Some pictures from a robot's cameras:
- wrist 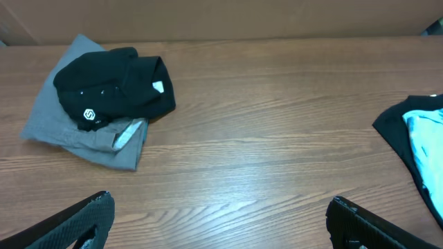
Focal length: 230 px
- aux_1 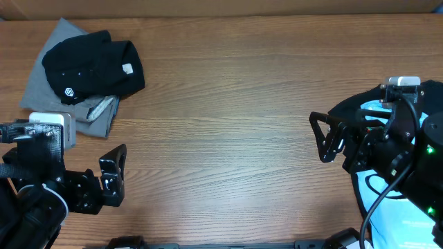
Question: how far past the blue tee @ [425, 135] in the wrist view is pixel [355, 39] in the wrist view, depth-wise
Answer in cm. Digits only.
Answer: 21.1

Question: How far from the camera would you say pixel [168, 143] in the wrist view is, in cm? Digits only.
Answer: 58.2

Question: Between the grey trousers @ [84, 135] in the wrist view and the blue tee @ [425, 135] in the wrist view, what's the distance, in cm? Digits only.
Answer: 88.7

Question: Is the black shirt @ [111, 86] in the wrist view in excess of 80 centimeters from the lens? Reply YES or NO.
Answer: NO.

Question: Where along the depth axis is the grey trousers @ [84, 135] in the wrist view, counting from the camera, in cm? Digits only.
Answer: 48.4

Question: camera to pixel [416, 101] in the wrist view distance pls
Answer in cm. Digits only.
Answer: 71.6

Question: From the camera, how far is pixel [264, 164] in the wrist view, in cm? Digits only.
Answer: 58.0

